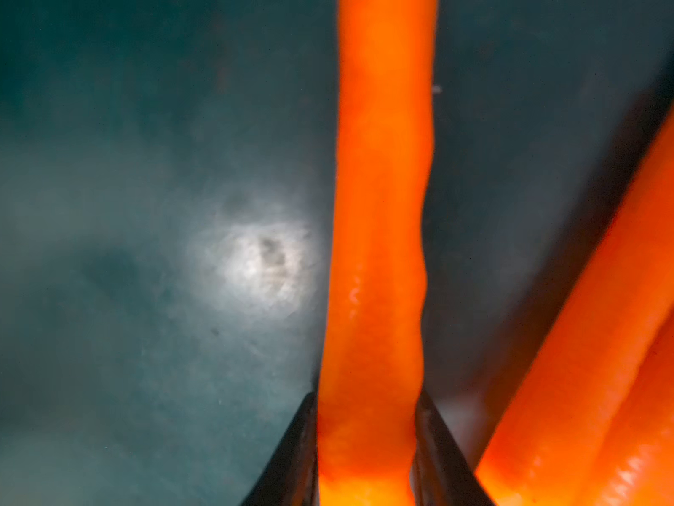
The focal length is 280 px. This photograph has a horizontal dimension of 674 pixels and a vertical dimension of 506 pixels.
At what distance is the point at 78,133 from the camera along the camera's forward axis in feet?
0.232

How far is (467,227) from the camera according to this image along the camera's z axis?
0.067 metres

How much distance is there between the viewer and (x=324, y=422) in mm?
77

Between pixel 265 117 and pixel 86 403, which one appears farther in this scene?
pixel 86 403

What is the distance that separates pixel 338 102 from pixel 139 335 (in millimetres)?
91

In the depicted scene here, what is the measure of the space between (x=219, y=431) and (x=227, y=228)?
0.079 m

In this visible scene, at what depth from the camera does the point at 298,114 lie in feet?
0.204

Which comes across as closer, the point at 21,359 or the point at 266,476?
the point at 266,476

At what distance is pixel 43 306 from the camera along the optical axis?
3.76 inches

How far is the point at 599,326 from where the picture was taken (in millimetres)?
59

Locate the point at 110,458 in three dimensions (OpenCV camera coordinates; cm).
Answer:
(-9.6, 8.2, 12.8)

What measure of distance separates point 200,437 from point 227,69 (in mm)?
119

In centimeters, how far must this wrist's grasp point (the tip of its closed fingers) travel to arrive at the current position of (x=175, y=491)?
10.0

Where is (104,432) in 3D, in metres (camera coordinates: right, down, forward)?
(-0.093, 0.067, 0.120)

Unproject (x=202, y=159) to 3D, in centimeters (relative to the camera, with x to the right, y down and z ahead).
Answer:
(-3.2, -2.1, 6.9)

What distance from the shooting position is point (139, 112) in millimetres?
67

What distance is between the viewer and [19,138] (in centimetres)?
7.3

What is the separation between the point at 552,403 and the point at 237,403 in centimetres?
9.6

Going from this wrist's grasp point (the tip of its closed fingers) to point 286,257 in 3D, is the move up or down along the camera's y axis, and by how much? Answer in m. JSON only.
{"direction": "up", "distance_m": 0.049}

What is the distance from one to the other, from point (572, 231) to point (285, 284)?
73 millimetres

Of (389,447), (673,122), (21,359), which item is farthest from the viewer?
(21,359)

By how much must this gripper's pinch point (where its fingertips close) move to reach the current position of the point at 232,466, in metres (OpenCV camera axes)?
(-0.049, 0.032, 0.024)

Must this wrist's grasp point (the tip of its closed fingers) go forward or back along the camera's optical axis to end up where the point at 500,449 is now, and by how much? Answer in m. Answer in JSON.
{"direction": "back", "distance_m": 0.021}

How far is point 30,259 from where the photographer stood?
3.48 inches

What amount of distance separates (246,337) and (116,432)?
0.258ft

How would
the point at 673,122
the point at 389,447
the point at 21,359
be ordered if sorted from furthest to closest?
the point at 21,359 > the point at 389,447 > the point at 673,122

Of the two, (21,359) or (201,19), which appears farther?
(21,359)
